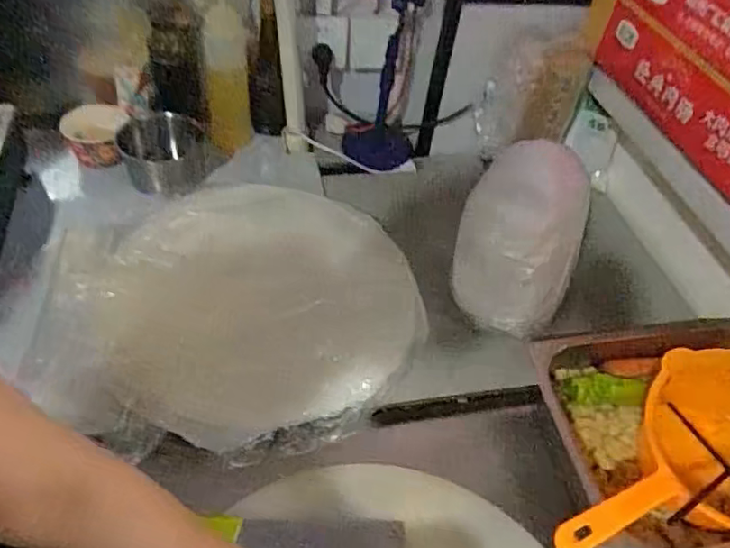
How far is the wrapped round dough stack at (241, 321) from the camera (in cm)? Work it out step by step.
Edges: (94, 321), (428, 321)
Real span ≈ 42.5 cm
Span in the image = 428 - 94 = 334 px
Focal length ≈ 590 px
Distance from the camera = focal length · real span / span in the image = 590 · 42.5 / 334 = 75.1 cm
